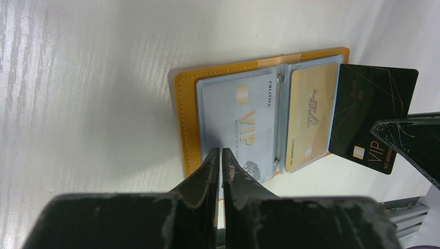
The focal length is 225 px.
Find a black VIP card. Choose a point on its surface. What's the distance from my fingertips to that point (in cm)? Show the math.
Where the fingertips would meet: at (220, 153), depth ~ 14.9 cm
Black VIP card: at (371, 109), depth ~ 17.5 cm
Ahead = object depth - fingertip depth = 17.5 - 14.9 = 2.6 cm
Right of the fingertips ~ 11.9 cm
Down from the fingertips ~ -3.1 cm
Total distance = sqrt(ahead**2 + right**2 + down**2) = sqrt(2.6**2 + 11.9**2 + (-3.1)**2) = 12.6 cm
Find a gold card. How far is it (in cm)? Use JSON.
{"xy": [309, 116], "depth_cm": 18.0}
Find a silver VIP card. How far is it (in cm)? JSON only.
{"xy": [238, 124], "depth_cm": 15.2}
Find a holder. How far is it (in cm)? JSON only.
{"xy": [185, 119], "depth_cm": 13.7}
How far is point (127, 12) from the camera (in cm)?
10.6
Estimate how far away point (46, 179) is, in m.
0.11
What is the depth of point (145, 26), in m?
0.11
